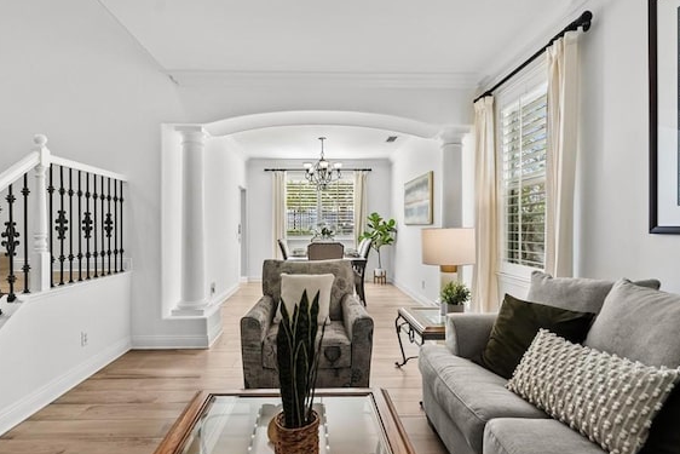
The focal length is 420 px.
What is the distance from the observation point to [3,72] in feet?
13.1

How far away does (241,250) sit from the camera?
8.66 meters

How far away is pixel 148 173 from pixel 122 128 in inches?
19.5

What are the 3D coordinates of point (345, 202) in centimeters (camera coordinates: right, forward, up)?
(11, 912, 53)

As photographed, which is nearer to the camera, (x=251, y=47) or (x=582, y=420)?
(x=582, y=420)

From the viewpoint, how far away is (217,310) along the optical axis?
14.7ft

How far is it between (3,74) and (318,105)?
10.3 feet

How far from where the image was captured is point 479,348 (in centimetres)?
232

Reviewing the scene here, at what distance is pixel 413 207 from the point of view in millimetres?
6816

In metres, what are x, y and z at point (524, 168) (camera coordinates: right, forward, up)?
(1.48, 3.43, 0.47)

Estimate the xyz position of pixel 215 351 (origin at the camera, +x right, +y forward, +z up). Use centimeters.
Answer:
(-119, 394, -119)

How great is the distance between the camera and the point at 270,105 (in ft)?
13.4

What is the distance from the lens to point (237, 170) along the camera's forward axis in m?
7.77

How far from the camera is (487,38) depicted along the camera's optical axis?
3.35m

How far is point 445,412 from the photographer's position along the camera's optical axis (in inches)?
80.3

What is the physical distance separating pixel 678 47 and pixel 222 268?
587 cm

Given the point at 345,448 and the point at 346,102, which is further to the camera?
the point at 346,102

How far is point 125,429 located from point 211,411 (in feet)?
3.28

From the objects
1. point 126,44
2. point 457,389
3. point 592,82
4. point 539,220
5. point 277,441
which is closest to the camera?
point 277,441

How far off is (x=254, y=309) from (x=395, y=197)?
606cm

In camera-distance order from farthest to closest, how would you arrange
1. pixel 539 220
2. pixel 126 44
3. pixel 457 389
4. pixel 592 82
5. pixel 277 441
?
pixel 126 44, pixel 539 220, pixel 592 82, pixel 457 389, pixel 277 441

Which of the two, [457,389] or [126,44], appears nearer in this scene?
[457,389]

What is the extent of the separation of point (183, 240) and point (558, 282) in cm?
334
